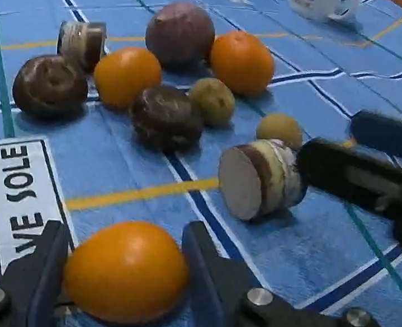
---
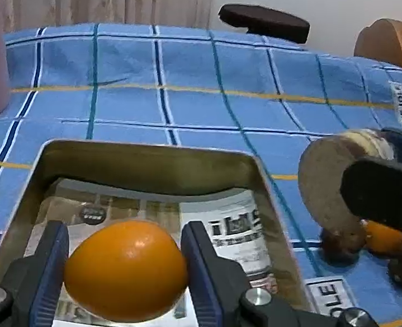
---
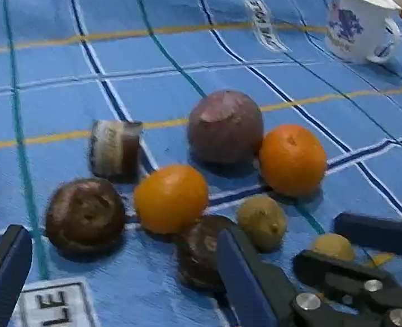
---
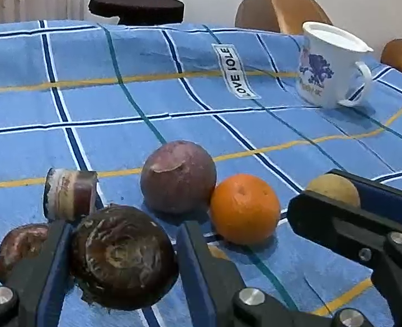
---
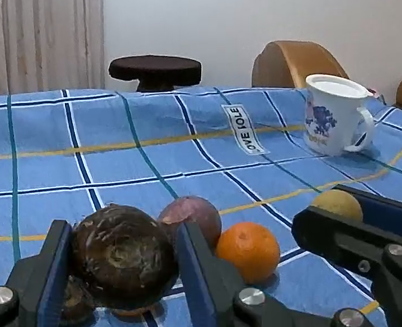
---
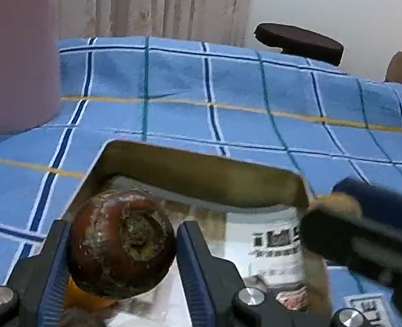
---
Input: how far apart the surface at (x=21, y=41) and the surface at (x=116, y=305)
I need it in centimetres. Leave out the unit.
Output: 25.5
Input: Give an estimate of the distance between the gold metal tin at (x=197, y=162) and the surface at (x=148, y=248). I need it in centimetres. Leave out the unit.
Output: 14.4
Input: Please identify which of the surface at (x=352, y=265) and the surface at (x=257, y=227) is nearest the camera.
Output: surface at (x=352, y=265)
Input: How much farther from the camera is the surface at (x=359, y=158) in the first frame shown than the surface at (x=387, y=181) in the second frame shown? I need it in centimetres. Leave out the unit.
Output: 2.2
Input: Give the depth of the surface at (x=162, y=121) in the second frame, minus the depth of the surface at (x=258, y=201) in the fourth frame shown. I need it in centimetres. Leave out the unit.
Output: 14.8
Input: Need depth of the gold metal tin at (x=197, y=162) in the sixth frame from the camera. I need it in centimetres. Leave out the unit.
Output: 25.1
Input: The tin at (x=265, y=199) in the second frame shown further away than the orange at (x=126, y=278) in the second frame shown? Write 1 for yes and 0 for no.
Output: 1
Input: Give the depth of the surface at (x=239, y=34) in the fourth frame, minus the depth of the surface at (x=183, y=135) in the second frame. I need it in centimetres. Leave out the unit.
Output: 14.1
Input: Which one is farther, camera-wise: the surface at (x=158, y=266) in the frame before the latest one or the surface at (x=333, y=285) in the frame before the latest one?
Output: surface at (x=333, y=285) in the frame before the latest one
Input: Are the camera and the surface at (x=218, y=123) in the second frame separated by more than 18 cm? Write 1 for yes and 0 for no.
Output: 1
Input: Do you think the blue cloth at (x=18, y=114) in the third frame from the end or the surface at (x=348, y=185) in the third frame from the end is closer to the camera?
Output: surface at (x=348, y=185) in the third frame from the end
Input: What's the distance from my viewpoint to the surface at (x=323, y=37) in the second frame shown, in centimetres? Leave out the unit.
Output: 243.2
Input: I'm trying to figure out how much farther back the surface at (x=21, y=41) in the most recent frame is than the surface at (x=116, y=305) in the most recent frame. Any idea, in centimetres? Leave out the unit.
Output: 10.1
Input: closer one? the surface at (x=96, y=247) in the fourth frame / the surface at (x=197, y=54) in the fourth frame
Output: surface at (x=96, y=247) in the fourth frame
